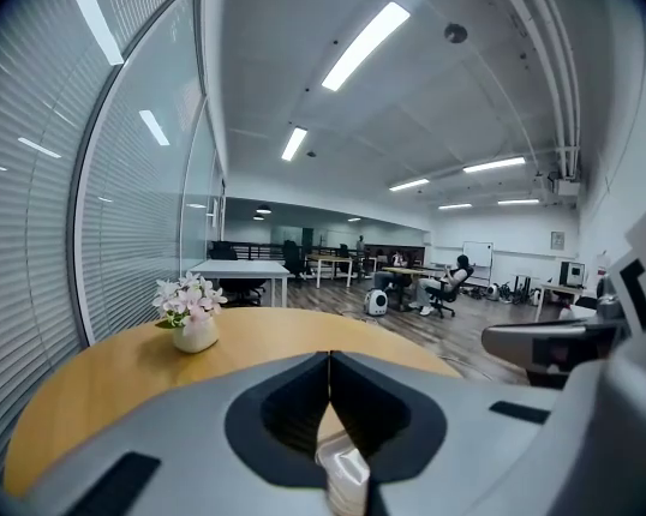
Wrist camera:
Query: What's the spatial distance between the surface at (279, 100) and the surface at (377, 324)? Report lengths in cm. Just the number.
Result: 408
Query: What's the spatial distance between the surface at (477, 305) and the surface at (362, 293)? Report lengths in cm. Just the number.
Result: 272
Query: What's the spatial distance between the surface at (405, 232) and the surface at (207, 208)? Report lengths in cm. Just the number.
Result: 595
